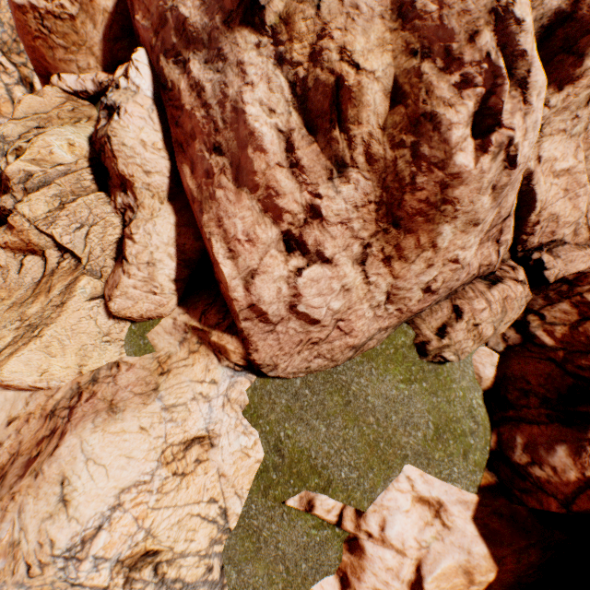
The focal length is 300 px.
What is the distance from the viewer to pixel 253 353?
20.0 feet

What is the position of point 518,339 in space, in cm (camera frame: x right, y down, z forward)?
(505, 101, 667)

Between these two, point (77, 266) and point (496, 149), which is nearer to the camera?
point (496, 149)

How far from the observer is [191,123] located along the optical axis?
5.49 m

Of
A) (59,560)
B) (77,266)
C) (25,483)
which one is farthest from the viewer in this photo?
(77,266)

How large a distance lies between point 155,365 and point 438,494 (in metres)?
6.58

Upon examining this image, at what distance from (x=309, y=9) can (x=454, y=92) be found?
8.21 ft

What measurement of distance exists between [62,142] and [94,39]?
8.18ft

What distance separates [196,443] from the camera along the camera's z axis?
618 centimetres

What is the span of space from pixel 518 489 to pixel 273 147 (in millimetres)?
7896

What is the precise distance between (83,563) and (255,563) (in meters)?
3.43

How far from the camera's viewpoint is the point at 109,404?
19.5 feet

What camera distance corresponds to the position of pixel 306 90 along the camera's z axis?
4539mm

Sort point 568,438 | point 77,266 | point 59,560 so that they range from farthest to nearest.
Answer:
1. point 77,266
2. point 568,438
3. point 59,560

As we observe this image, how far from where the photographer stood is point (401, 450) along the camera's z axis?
20.3 ft

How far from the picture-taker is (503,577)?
5.97 meters

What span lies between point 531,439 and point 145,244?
889 centimetres

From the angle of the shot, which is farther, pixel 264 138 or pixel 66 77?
pixel 66 77

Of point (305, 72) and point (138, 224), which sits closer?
point (305, 72)

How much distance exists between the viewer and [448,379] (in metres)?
6.45

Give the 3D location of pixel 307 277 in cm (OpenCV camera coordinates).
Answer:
(22, -30, 511)

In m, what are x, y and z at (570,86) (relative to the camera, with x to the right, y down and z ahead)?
(4.70, -3.57, 5.04)

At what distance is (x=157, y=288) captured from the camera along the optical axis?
21.1 feet
